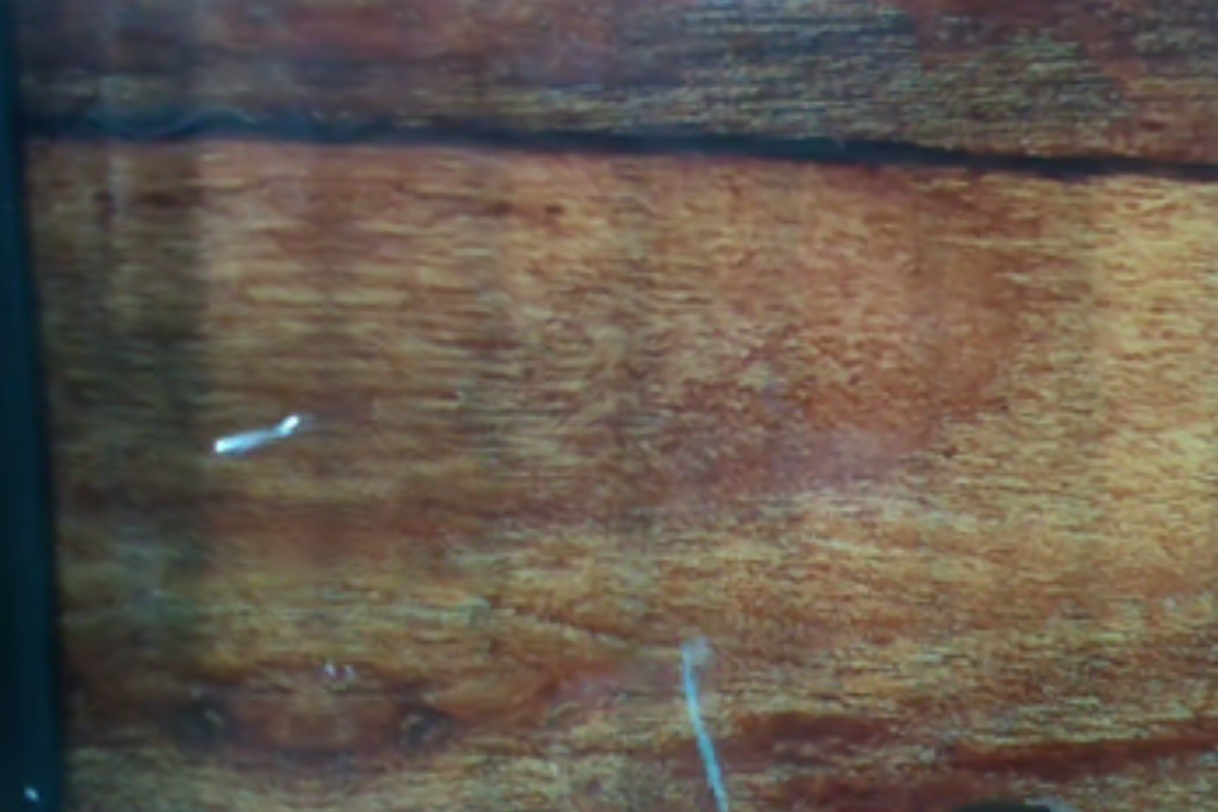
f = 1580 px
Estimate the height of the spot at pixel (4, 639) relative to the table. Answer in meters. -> The spot at pixel (4, 639) is 0.019 m above the table.
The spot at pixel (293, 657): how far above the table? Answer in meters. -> Measured up from the table, the spot at pixel (293, 657) is at 0.000 m.
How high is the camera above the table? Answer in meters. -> The camera is 0.426 m above the table.
